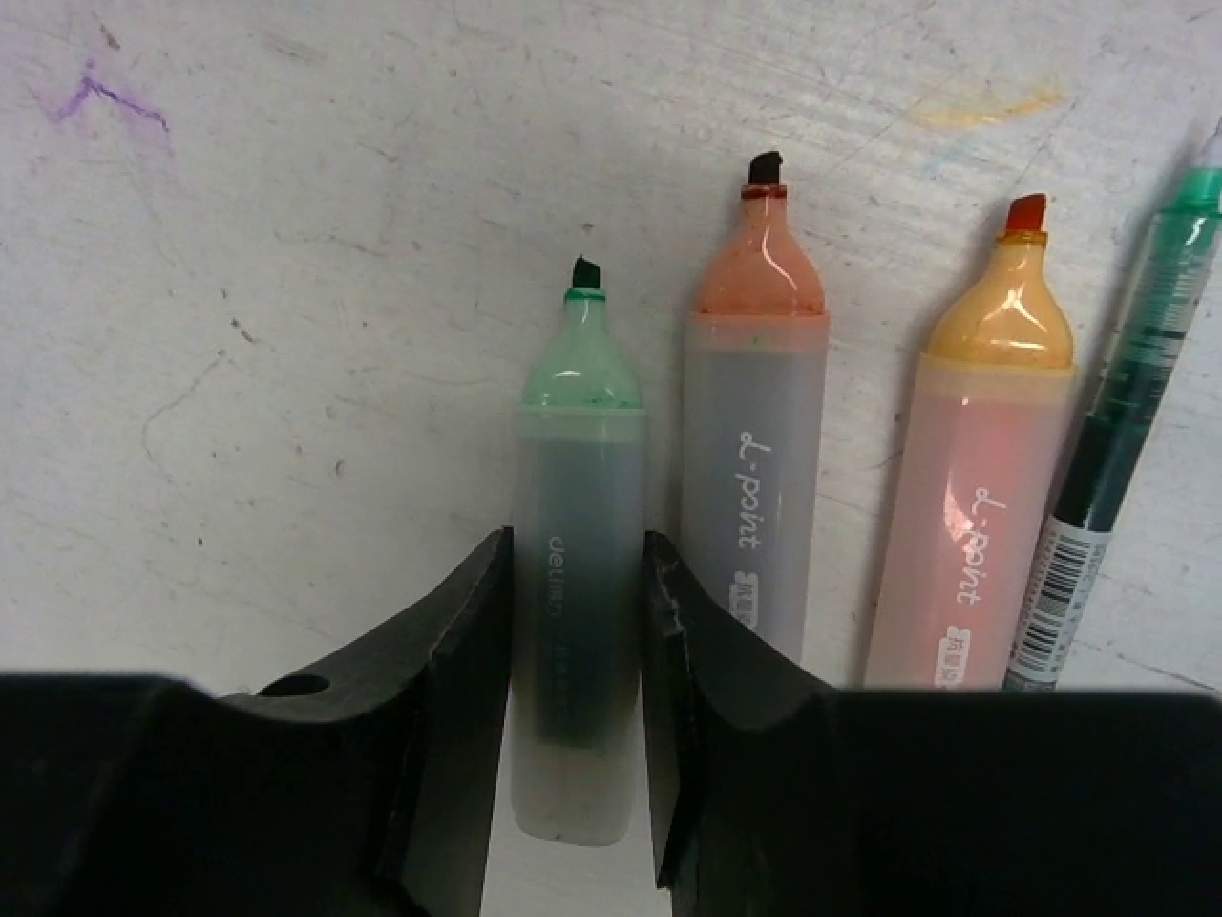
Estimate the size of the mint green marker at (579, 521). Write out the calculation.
Physical span ≈ 10.7 cm
Edge pixels: (573, 843), (584, 260)
Span in pixels = √((584 − 573)² + (843 − 260)²) = 583 px
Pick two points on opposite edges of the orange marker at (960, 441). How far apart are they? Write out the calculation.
Physical span ≈ 2.3 cm
Edge pixels: (907, 432), (1055, 458)
Span in pixels = √((1055 − 907)² + (458 − 432)²) = 150 px
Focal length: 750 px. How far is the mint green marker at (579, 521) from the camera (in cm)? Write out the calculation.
Depth = focal length × physical span ÷ span in pixels = 750 × 10.7 ÷ 583 = 13.8 cm
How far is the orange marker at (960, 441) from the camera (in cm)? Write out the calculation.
Depth = focal length × physical span ÷ span in pixels = 750 × 2.3 ÷ 150 = 11.5 cm
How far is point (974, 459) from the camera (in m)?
0.120
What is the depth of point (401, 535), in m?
0.159
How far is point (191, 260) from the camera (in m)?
0.149
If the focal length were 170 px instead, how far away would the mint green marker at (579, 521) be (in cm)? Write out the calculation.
Depth = focal length × physical span ÷ span in pixels = 170 × 10.7 ÷ 583 = 3.1 cm
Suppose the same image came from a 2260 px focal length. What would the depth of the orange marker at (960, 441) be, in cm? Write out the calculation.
Depth = focal length × physical span ÷ span in pixels = 2260 × 2.3 ÷ 150 = 34.7 cm
